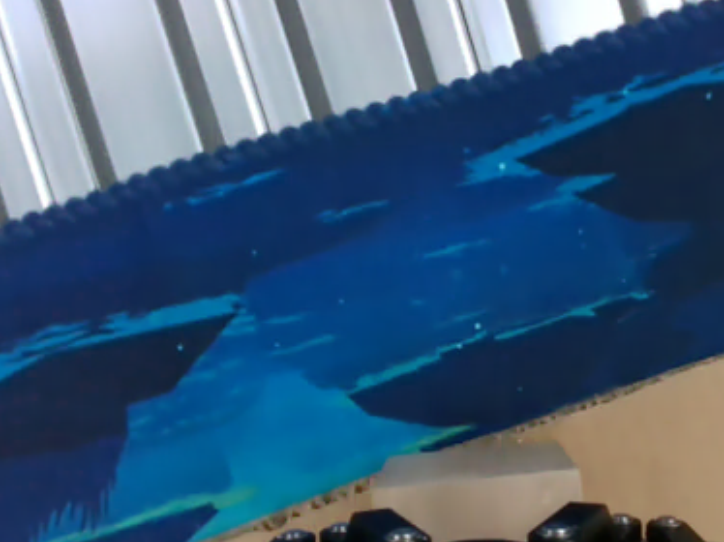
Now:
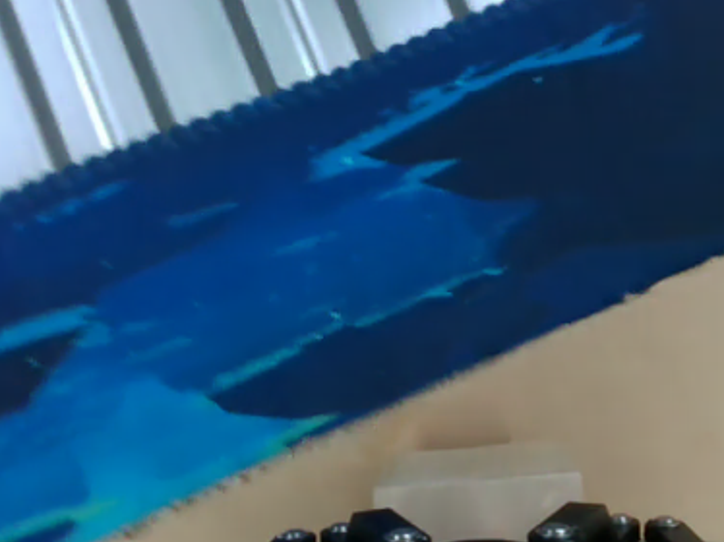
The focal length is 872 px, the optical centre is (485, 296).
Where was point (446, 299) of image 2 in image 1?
[589, 319]
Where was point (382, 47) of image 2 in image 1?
[548, 48]
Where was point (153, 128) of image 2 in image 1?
[307, 116]
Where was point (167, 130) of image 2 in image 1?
[321, 119]
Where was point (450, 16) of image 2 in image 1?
[622, 19]
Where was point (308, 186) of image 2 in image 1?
[460, 190]
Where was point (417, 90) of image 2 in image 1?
[580, 96]
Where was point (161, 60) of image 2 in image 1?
[321, 46]
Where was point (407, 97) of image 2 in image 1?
[569, 104]
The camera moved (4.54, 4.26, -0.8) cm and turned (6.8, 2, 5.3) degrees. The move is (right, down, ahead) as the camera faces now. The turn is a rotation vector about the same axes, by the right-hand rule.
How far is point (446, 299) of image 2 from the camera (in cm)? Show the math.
Same point in image 1: (589, 319)
Lens distortion: small
Corrected for the turn = (589, 319) rotated by (-6.8, -2, -5.3) degrees = (566, 415)
Parallax in x = 566 - 446 = 120 px
Pixels from centre = 566 - 485 = 81 px
Depth = (focal length * move right - pixels from centre * move ahead) / parallax = (872 * 4.54 - 81 * (-0.8)) / 120 = (3958.88 - (-64.8)) / 120 = 4023.68 / 120 = 33.5 cm
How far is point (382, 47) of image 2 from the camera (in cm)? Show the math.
Same point in image 1: (548, 48)
Lens distortion: small
Corrected for the turn = (548, 48) rotated by (-6.8, -2, -5.3) degrees = (498, 154)
Parallax in x = 498 - 382 = 116 px
Pixels from centre = 498 - 485 = 13 px
Depth = (focal length * move right - pixels from centre * move ahead) / parallax = (872 * 4.54 - 13 * (-0.8)) / 116 = (3958.88 - (-10.4)) / 116 = 3969.28 / 116 = 34.2 cm
